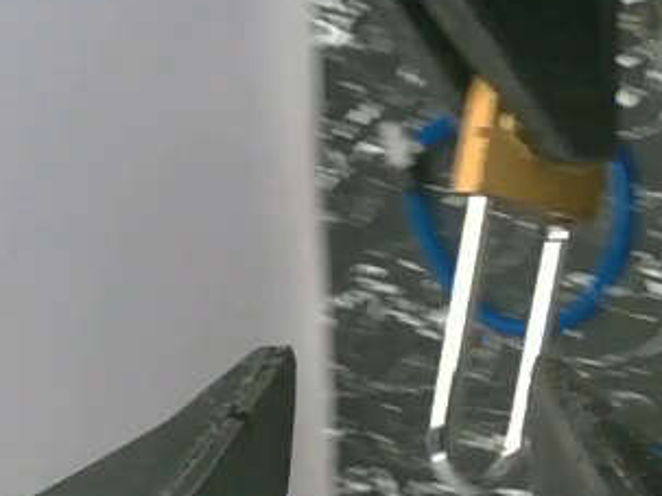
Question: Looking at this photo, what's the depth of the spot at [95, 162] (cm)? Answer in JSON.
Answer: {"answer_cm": 78.9}

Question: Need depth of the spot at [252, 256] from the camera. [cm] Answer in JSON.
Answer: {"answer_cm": 85.9}

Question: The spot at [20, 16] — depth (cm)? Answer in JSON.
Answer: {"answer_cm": 77.6}

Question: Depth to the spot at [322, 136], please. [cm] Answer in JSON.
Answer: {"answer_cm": 89.0}

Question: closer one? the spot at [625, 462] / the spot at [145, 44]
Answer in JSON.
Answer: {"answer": "spot at [625, 462]"}

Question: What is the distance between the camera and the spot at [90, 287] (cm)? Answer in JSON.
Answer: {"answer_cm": 76.9}

